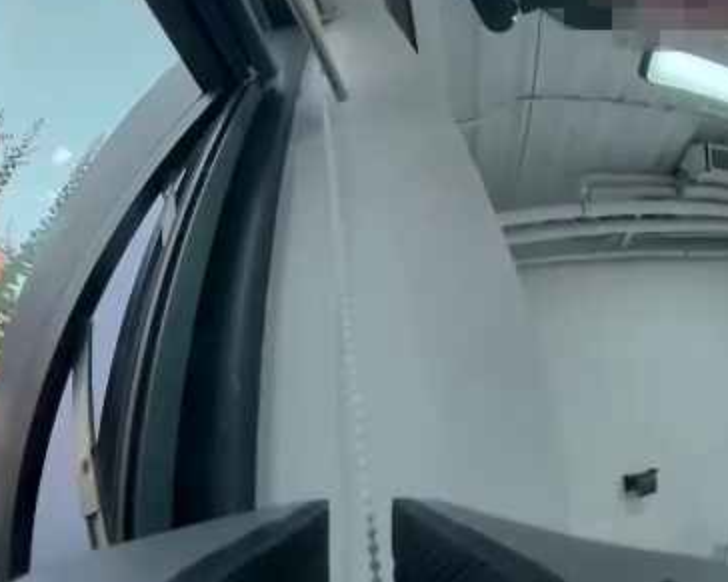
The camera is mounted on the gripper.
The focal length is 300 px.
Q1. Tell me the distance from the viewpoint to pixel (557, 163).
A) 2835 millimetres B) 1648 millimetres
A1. B

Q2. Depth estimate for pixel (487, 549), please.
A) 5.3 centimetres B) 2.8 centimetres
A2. A

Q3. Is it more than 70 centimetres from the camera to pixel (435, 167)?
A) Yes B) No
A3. B

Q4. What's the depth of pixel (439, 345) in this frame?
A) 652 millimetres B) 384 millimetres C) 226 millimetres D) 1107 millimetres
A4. C

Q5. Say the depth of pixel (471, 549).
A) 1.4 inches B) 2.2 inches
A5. B

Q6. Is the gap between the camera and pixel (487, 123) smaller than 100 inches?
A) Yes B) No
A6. A

